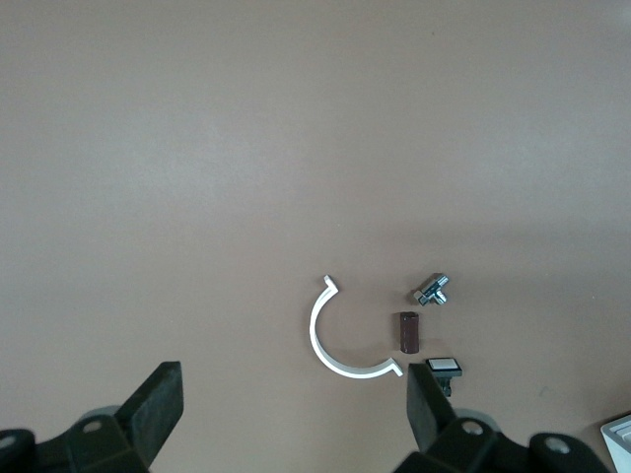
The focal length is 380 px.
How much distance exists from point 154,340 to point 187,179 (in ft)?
0.89

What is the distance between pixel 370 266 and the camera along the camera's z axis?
2.008 feet

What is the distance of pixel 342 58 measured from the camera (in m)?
0.57

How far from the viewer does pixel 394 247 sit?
60.8 centimetres

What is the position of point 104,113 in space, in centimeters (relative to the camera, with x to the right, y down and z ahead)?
(-33.3, -19.7, 58.9)

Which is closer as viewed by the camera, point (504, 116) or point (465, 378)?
point (504, 116)

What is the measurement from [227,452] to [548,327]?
579mm

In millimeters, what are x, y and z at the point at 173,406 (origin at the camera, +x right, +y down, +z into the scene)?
(-56, 64, 147)

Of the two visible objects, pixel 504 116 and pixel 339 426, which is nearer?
pixel 504 116

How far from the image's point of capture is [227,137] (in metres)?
0.59

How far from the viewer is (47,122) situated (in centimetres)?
59.1

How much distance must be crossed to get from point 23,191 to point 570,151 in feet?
2.83

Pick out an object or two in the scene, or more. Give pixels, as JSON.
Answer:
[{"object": "half ring", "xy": [319, 350]}]

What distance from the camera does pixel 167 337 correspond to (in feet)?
2.07

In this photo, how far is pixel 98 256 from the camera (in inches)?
24.27

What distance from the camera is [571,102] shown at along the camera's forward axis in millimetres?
578

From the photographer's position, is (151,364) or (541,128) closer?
(541,128)

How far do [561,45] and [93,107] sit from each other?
72.0 cm
